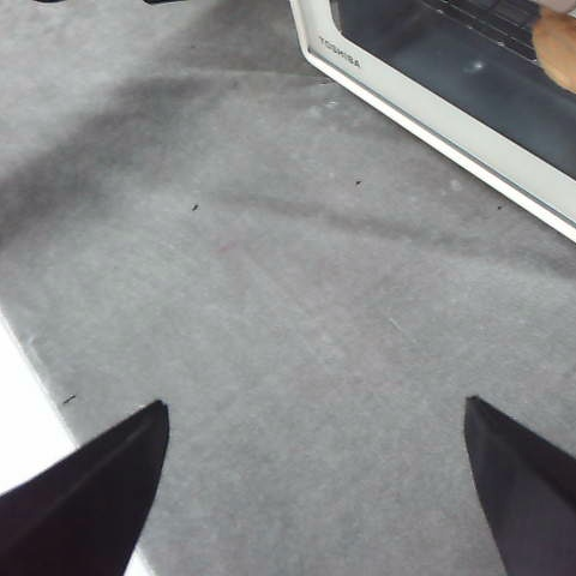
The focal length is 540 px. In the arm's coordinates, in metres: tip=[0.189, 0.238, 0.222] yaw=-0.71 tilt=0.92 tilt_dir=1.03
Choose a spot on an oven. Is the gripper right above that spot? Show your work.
Oven: pixel (498, 157)
Going straight down, the gripper lands at: (391, 525)
Gap right in the picture ≈ 0.081 m
Gap up in the picture ≈ 0.200 m
Picture right, in the arm's axes = (cos(yaw), sin(yaw)) = (cos(-0.71), sin(-0.71)) = (0.758, -0.652)
Picture up, in the arm's axes = (-sin(yaw), cos(yaw)) = (0.652, 0.758)
Move = gap right × picture right + gap up × picture up = 0.081 × (0.758, -0.652) + 0.200 × (0.652, 0.758) = (0.192, 0.099) m
Target = tip + move = (0.189, 0.238) + (0.192, 0.099) = (0.381, 0.337) m
Length of the move = √(0.192² + 0.099²) = 0.216 m
Lined up (within 0.02 m)? 0.216 ≥ 0.02, so no
